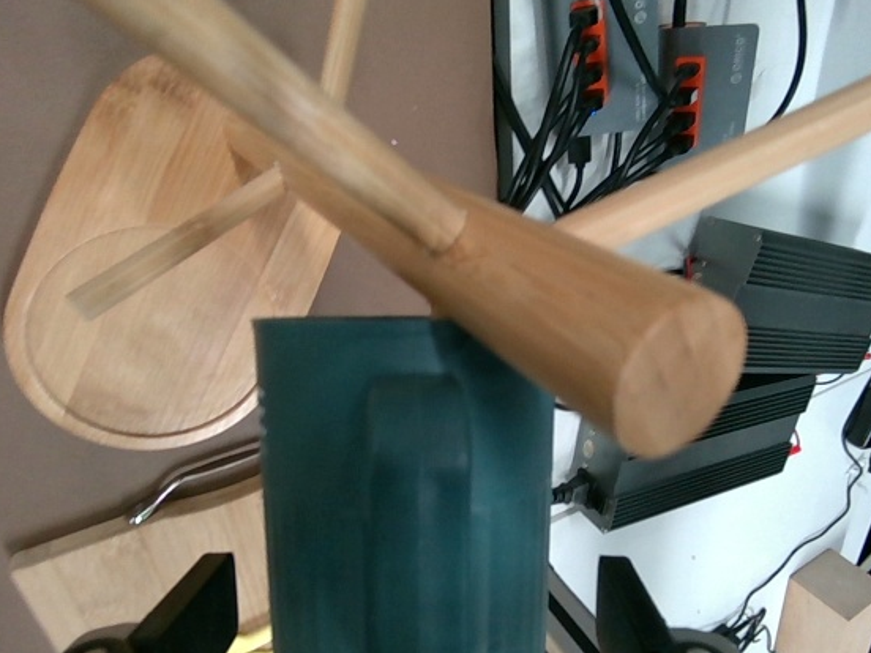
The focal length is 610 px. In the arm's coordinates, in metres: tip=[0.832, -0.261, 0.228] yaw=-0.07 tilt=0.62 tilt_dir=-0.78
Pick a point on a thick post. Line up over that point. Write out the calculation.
Thick post: pixel (576, 291)
Going straight down, the gripper lands at: (416, 591)
Offset right in the picture ≈ 0.008 m
Offset up in the picture ≈ 0.099 m
Picture right, in the arm's axes = (cos(yaw), sin(yaw)) = (cos(-0.07), sin(-0.07)) = (0.998, -0.070)
Picture up, in the arm's axes = (-sin(yaw), cos(yaw)) = (0.070, 0.998)
Move = offset right × picture right + offset up × picture up = 0.008 × (0.998, -0.070) + 0.099 × (0.070, 0.998) = (0.015, 0.098) m
Goal = tip + move = (0.832, -0.261) + (0.015, 0.098) = (0.847, -0.163) m
Distance to move = √(0.015² + 0.098²) = 0.099 m
Lined up before the move (within 0.02 m)? 0.099 ≥ 0.02, so no
